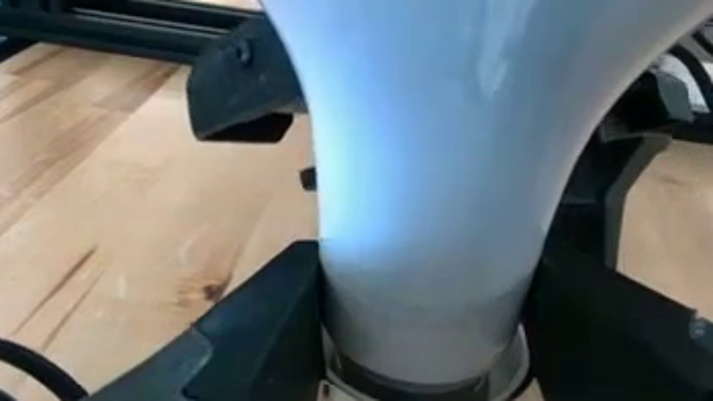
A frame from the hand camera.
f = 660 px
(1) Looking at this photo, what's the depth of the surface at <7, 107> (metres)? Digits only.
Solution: 0.335
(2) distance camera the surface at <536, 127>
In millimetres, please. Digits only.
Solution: 74
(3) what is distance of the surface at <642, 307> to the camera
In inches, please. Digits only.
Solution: 3.0
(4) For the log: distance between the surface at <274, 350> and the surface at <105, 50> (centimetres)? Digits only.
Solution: 38.6
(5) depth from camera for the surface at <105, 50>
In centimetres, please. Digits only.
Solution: 41.3
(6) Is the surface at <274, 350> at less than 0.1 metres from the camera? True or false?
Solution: True.
